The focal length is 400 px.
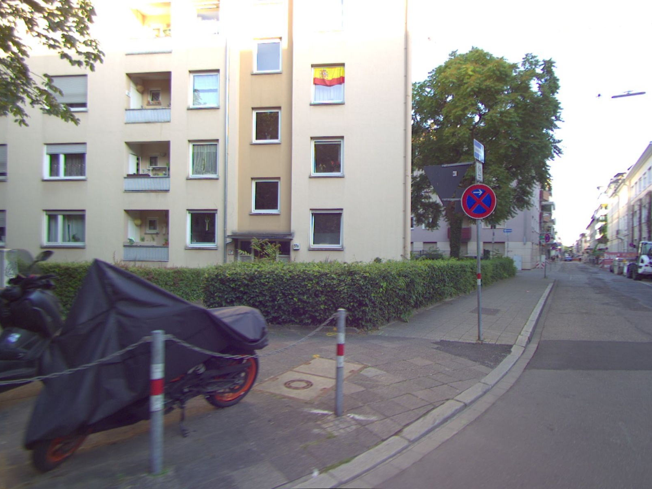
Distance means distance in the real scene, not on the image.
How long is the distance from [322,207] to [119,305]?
1326cm

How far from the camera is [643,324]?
8.76m

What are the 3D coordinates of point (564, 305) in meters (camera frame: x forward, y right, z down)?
(12.05, 7.28, 1.79)

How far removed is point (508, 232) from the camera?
40.9 metres

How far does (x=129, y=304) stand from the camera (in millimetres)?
2872

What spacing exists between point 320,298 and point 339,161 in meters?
9.48

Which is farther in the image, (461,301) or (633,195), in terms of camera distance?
(633,195)

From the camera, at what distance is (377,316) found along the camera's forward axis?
799 centimetres

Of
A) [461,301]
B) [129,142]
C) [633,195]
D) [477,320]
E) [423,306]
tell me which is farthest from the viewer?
[633,195]

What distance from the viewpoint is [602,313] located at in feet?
32.9

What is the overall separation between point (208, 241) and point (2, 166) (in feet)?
32.7

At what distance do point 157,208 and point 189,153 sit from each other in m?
3.05

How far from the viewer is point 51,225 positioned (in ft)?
59.5

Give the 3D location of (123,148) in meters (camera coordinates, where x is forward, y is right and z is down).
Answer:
(17.27, -8.58, -3.90)

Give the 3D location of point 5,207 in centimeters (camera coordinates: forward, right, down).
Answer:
(1797, -1399, -156)

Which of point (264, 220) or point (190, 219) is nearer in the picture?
point (264, 220)

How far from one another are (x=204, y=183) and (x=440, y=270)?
10200 millimetres

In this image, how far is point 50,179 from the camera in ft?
58.0

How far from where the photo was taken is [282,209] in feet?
53.9

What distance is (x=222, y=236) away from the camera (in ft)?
53.6

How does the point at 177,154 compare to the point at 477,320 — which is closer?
the point at 477,320

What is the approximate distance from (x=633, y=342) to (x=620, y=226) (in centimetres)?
7481

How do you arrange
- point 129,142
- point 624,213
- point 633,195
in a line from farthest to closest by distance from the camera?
point 624,213 > point 633,195 > point 129,142
